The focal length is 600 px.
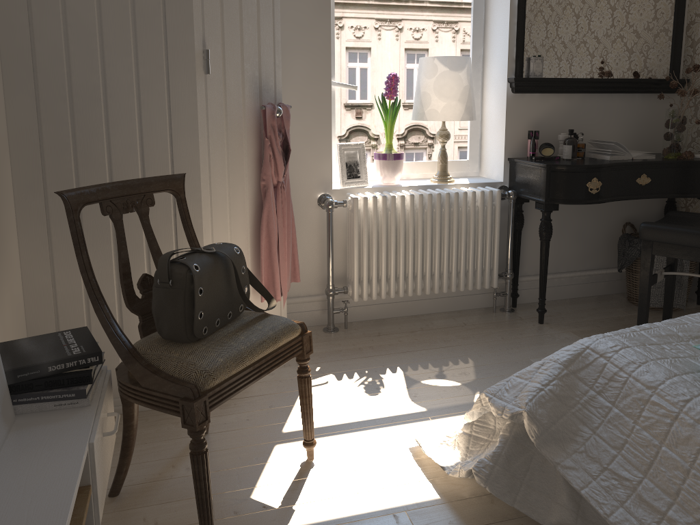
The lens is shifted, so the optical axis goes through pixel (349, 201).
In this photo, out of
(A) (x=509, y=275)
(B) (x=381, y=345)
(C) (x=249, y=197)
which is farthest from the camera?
(A) (x=509, y=275)

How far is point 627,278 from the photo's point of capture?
339 cm

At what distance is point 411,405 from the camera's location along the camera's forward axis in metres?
2.26

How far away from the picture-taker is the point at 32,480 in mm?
1100

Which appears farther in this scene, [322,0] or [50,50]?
[322,0]

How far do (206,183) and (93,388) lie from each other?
924 millimetres

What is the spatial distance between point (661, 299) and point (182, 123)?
8.58 ft

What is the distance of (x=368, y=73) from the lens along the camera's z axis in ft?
10.5

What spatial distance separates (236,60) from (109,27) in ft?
1.54

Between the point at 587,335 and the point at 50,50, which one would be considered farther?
the point at 587,335

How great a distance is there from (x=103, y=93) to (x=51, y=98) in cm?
16

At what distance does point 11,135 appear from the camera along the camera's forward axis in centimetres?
198

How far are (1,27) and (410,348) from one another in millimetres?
2045

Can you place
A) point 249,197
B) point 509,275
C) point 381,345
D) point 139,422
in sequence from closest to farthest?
point 139,422 < point 249,197 < point 381,345 < point 509,275

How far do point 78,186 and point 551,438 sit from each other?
1.67m

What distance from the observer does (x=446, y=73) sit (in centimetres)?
301

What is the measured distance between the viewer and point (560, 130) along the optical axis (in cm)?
330

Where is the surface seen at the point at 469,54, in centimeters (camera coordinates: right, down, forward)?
(66, -82, 335)

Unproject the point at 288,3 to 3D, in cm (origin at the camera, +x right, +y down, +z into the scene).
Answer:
(-28, -92, 279)

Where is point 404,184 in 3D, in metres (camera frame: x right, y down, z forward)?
(0.28, -0.09, 3.14)

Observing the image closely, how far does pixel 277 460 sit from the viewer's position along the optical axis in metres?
1.92

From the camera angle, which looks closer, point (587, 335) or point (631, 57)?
point (587, 335)

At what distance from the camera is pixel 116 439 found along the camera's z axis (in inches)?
80.1
